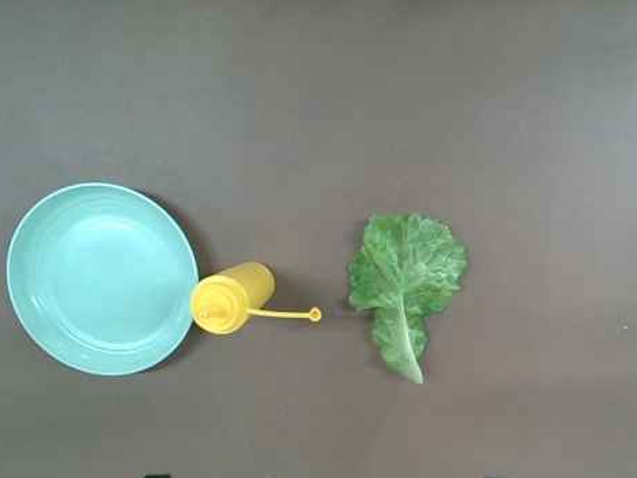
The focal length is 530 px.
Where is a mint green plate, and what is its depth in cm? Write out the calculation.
Position in the image: (100, 271)
Edge pixels: (102, 184), (102, 374)
Size in the image = 374 - 184 = 190 px
Real size ≈ 19.8 cm
Depth = focal length × real size / size in the image = 530 × 19.8 / 190 = 55.2 cm
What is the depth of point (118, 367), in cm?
55.8
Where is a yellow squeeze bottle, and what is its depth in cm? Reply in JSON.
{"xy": [229, 296], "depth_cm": 41.5}
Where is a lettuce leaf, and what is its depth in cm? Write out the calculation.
Position in the image: (408, 267)
Edge pixels: (377, 346), (427, 219)
Size in the image = √((427 - 377)² + (346 - 219)²) = 136 px
Real size ≈ 14.1 cm
Depth = focal length × real size / size in the image = 530 × 14.1 / 136 = 54.9 cm
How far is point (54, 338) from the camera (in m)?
0.56
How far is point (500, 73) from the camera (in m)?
0.52
